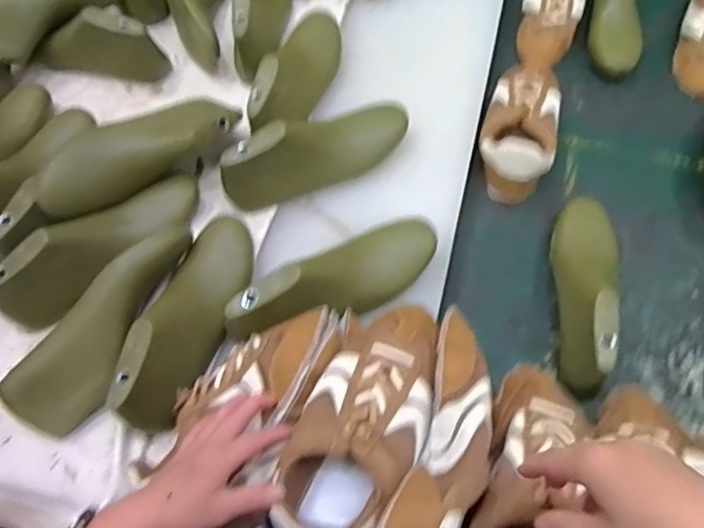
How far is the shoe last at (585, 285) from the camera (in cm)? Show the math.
Edges: (582, 197), (587, 396)
Real size: about 23.4 cm
Apparent size = sqrt((587 - 582)^2 + (396 - 197)^2) = 199 px
Focal length: about 550 px
Depth = focal length * real size / apparent size = 550 * 23.4 / 199 = 64.7 cm
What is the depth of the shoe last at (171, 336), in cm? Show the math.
Edges: (246, 226), (124, 418)
Real size: about 24.2 cm
Apparent size = sqrt((246 - 124)^2 + (418 - 226)^2) = 227 px
Depth = focal length * real size / apparent size = 550 * 24.2 / 227 = 58.6 cm
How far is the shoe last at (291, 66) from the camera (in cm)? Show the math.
Edges: (331, 16), (253, 131)
Real size: about 18.8 cm
Apparent size = sqrt((331 - 253)^2 + (131 - 16)^2) = 139 px
Depth = focal length * real size / apparent size = 550 * 18.8 / 139 = 74.4 cm
